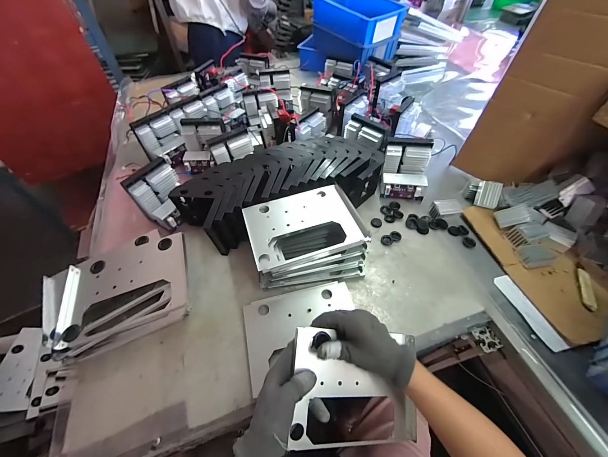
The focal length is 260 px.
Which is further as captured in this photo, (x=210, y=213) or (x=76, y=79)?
(x=76, y=79)

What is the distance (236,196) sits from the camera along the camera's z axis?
1.691 ft

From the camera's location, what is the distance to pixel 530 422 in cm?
45.6

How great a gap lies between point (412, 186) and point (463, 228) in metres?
0.148

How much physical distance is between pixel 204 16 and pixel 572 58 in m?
1.240

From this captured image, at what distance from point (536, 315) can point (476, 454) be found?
0.291 m

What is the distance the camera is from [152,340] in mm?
446

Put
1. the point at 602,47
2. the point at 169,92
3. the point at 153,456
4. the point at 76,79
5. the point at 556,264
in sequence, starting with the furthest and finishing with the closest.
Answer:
the point at 76,79 > the point at 169,92 > the point at 556,264 > the point at 602,47 > the point at 153,456

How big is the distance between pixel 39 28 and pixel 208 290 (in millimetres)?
1074

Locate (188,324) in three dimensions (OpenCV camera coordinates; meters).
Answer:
(-0.208, 0.172, 0.465)

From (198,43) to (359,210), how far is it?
120.2 cm

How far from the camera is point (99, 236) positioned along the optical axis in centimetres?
58.1

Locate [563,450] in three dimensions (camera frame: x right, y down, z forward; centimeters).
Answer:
(40.8, 34.9, 40.7)

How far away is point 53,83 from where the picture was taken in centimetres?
96.1

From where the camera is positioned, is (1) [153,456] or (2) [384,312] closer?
(1) [153,456]

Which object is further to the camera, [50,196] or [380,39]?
[50,196]

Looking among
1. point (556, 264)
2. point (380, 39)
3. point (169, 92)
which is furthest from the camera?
point (380, 39)

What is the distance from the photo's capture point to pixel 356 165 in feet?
1.859

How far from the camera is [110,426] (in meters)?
0.374

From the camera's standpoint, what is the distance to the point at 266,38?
1578 millimetres

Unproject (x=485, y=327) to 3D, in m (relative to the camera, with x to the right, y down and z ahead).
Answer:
(0.341, 0.185, 0.483)

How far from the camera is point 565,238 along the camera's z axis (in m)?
0.536

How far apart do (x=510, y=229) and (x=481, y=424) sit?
0.414 m
